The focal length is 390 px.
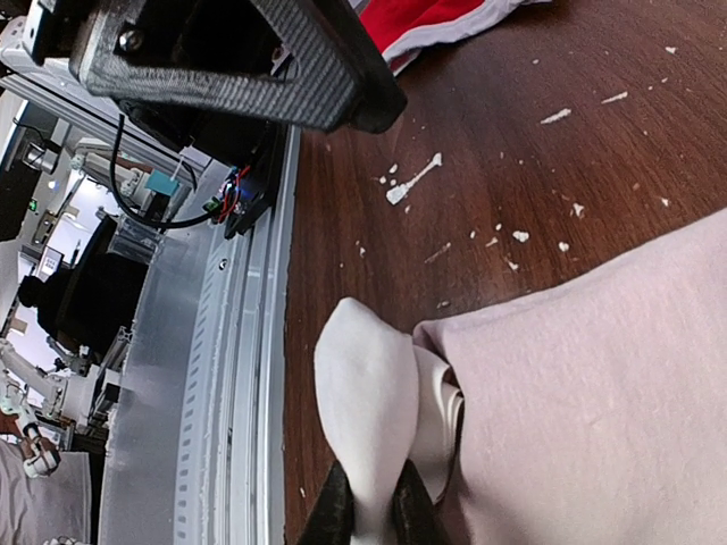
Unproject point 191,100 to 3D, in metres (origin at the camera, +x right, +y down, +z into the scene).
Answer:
(-0.044, -0.042, 0.083)

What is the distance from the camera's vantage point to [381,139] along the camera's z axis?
0.656ft

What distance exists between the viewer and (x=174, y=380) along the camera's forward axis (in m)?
0.300

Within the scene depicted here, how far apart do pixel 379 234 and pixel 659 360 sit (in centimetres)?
12.2

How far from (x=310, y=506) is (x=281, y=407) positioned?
0.189ft

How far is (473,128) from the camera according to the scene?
0.482 feet

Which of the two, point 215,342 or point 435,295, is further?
point 215,342

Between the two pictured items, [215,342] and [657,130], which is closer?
[657,130]

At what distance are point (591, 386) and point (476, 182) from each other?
85mm

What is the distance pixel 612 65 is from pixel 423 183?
0.297ft

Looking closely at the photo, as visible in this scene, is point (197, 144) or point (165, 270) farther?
point (165, 270)

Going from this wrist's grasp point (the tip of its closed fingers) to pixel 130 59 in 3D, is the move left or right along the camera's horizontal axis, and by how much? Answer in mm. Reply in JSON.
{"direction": "left", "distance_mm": 66}

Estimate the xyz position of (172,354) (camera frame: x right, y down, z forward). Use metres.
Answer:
(-0.190, 0.082, 0.334)

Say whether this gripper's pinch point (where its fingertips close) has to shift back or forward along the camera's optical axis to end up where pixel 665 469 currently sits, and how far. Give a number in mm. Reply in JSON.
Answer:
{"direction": "back", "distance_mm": 38}

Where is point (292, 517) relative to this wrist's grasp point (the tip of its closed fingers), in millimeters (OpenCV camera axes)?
(-33, 48, 43)

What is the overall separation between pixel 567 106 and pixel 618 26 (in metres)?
0.045

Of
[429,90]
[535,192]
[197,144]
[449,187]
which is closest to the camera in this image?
[535,192]

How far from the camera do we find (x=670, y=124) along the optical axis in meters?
0.082

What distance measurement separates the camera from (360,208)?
0.186 m

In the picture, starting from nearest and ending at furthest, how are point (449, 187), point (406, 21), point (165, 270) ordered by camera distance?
point (449, 187)
point (406, 21)
point (165, 270)

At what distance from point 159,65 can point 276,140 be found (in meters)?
0.244

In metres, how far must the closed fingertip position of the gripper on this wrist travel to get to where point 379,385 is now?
0.026

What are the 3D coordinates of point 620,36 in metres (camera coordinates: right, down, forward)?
(0.093, -0.086, 0.103)

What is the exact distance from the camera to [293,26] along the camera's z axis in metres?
0.072

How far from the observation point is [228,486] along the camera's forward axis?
0.575ft

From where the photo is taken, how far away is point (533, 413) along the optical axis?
7.9cm

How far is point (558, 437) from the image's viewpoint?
7.3cm
